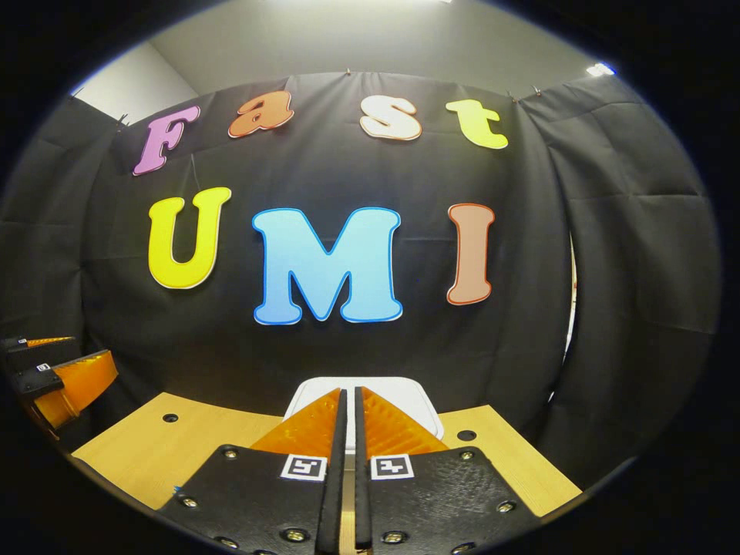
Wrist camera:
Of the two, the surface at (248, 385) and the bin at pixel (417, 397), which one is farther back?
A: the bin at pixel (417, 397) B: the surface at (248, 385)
B
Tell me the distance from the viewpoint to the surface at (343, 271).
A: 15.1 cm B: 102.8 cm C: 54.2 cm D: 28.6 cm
C
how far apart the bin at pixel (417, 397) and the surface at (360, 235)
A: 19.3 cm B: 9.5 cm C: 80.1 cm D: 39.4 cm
D
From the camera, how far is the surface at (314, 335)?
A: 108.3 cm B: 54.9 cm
B
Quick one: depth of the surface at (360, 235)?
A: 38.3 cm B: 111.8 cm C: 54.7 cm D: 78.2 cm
C
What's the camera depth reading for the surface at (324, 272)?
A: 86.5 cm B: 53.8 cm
B
